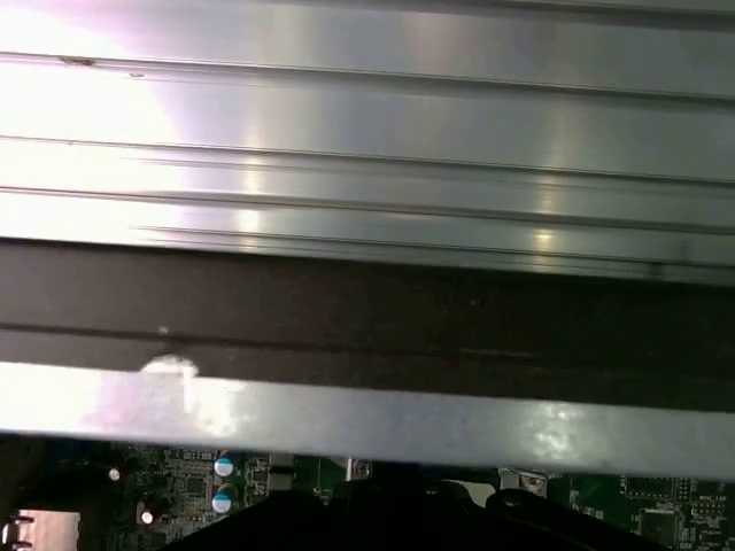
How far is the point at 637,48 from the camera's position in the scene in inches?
8.18

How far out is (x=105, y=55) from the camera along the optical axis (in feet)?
0.69

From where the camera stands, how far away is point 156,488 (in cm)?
19.1

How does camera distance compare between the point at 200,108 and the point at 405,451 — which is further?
the point at 200,108

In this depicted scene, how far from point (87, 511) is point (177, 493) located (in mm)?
34

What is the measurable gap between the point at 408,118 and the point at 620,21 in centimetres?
10.9

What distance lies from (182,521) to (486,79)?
0.24m

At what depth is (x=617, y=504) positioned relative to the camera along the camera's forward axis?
19.2 cm

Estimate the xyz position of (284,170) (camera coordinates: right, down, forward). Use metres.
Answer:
(-0.039, -0.052, 0.214)

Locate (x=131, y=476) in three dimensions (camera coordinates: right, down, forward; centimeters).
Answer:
(-10.0, 8.3, 19.1)

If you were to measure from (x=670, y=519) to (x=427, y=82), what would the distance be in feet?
0.72

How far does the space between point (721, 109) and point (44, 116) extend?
31.6 cm

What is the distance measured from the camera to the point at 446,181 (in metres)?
0.21

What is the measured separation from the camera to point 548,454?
4.1cm

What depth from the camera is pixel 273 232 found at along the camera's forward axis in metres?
0.22

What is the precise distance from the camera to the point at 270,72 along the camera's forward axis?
0.21 metres

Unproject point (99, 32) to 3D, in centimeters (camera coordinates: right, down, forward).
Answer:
(-12.4, -11.5, 20.8)

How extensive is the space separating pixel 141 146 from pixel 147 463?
0.14 meters

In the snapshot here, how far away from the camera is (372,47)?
0.21 m

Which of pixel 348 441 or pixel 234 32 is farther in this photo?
pixel 234 32

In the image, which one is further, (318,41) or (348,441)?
(318,41)
